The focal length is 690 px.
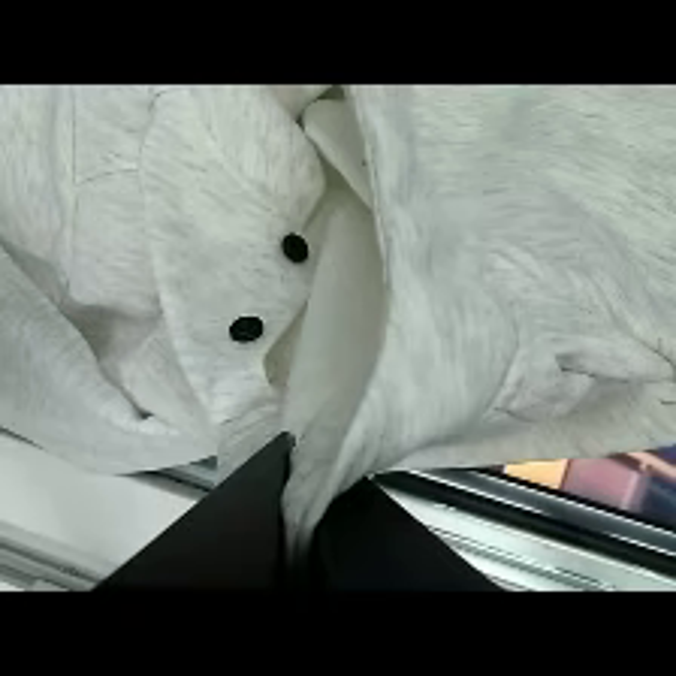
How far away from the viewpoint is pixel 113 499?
479 mm

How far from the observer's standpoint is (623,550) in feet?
1.27

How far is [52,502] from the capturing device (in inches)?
19.44

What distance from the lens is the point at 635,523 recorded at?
381 millimetres

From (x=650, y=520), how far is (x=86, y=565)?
1.202ft

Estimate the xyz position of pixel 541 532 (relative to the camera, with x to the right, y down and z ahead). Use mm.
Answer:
(142, 90, 397)

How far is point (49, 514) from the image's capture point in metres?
0.50

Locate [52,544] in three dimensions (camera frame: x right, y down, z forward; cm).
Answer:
(-17.4, 12.2, 50.0)

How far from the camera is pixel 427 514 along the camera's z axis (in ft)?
1.36

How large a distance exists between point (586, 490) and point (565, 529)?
26 millimetres

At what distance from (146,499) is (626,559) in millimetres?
298

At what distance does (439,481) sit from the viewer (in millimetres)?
411

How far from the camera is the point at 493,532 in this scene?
405 mm

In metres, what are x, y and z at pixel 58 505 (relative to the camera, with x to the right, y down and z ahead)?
(-0.167, 0.093, 0.493)

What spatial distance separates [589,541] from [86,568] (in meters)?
0.34

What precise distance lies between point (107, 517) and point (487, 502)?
0.26m

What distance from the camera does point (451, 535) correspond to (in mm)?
412
